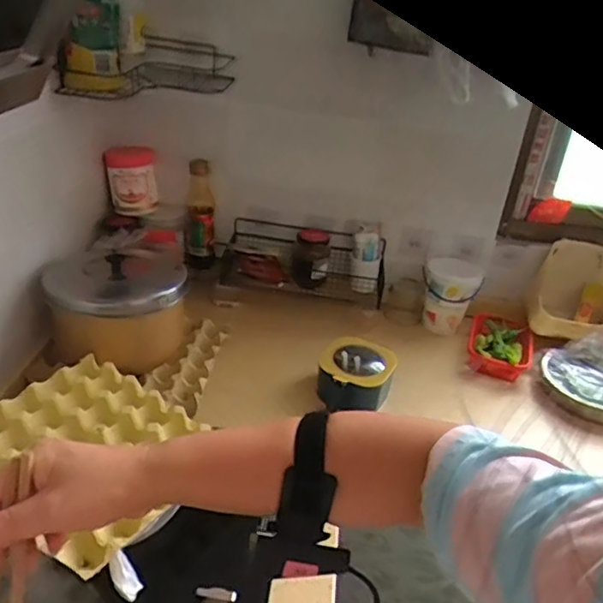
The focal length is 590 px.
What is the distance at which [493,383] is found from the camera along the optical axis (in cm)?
109.5

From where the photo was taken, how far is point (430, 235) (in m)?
1.167

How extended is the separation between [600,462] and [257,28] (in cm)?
107.0

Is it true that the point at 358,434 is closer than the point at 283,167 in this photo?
Yes

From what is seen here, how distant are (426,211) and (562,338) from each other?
0.350m

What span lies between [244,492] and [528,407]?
76.1 centimetres

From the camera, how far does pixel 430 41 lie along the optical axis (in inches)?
36.18

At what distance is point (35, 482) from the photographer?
15.51 inches

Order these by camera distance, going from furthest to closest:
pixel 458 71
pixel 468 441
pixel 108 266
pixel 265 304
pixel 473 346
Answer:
1. pixel 265 304
2. pixel 473 346
3. pixel 108 266
4. pixel 458 71
5. pixel 468 441

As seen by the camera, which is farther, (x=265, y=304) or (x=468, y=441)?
(x=265, y=304)

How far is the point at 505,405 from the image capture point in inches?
42.04

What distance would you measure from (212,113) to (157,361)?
1.672ft

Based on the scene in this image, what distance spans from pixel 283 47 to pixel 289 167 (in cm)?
25.4

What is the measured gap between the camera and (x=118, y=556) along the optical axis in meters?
0.720

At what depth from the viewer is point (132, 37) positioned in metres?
1.070

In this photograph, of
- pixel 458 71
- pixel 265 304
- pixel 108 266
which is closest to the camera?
pixel 458 71

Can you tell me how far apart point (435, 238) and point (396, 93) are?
0.301 meters

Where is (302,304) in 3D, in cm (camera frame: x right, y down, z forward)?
(0.3, 0.6, 127.0)

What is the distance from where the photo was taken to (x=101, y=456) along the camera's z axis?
40.4 cm

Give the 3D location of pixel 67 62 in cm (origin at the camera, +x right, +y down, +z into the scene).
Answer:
(-38.0, -38.7, 95.8)

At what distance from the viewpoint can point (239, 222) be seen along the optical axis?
1.307m

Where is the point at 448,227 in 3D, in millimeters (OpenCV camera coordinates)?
(284, -143, 1144)

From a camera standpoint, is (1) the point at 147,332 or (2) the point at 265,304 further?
(2) the point at 265,304
